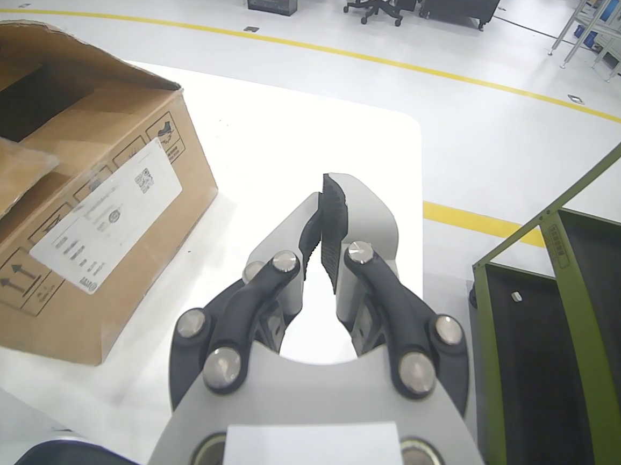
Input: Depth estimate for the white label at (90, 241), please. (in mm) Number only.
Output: 206
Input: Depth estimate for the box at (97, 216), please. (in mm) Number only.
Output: 207
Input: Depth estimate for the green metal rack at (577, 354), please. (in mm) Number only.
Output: 465
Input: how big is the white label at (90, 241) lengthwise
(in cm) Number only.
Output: 13.1
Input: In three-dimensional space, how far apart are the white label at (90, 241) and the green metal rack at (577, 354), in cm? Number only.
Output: 79.8
